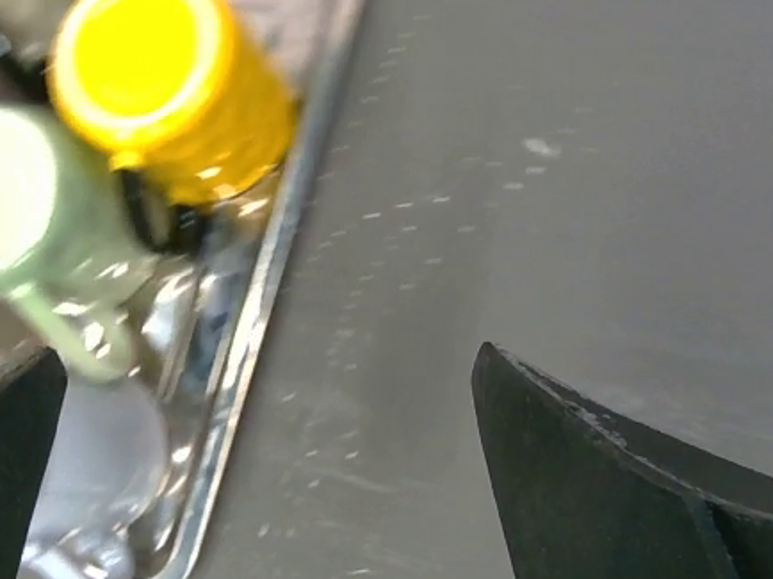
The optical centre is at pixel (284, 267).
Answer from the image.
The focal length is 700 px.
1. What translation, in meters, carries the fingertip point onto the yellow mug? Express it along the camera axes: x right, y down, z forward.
(-0.046, -0.095, 0.129)
